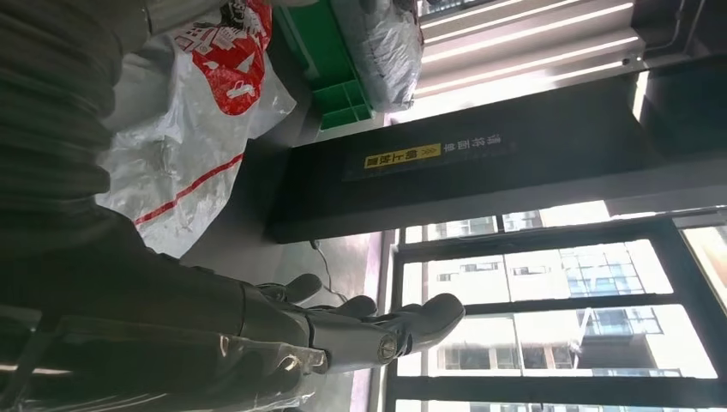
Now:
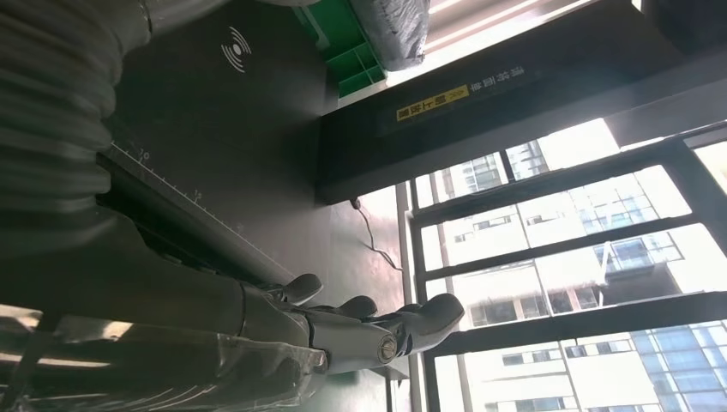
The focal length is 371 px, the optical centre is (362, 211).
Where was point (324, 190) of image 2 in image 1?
[276, 228]
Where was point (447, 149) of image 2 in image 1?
[410, 209]
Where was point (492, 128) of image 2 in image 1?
[460, 195]
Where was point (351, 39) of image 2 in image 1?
[342, 74]
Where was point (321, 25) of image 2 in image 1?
[311, 55]
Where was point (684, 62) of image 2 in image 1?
[661, 163]
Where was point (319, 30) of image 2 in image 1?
[309, 60]
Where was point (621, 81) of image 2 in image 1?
[595, 171]
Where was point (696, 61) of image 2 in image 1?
[673, 165]
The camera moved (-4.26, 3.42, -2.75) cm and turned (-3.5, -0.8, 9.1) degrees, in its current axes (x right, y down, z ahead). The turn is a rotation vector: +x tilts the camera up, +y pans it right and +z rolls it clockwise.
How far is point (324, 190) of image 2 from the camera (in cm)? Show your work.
Match in image 1: (276, 228)
Lens distortion: small
Corrected for the turn = (276, 228) rotated by (3.5, 0.8, -9.1) degrees = (284, 218)
Shift in x = 284 - 324 = -40 px
Pixels from centre = 284 - 362 = -78 px
Depth = (focal length * move right - pixels from centre * move ahead) / shift = (371 * (-4.26) - (-78) * (-2.75)) / (-40) = (-1580.46 - 214.5) / (-40) = -1794.96 / (-40) = 44.9 cm
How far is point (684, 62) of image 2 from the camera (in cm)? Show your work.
Match in image 1: (661, 163)
Lens distortion: small
Corrected for the turn = (661, 163) rotated by (3.5, 0.8, -9.1) degrees = (660, 91)
Shift in y = 91 - 62 = 29 px
Pixels from centre = 91 - 211 = -120 px
Depth = (focal length * move down - pixels from centre * move ahead) / shift = (371 * 3.42 - (-120) * (-2.75)) / 29 = (1268.82 - 330) / 29 = 938.82 / 29 = 32.4 cm
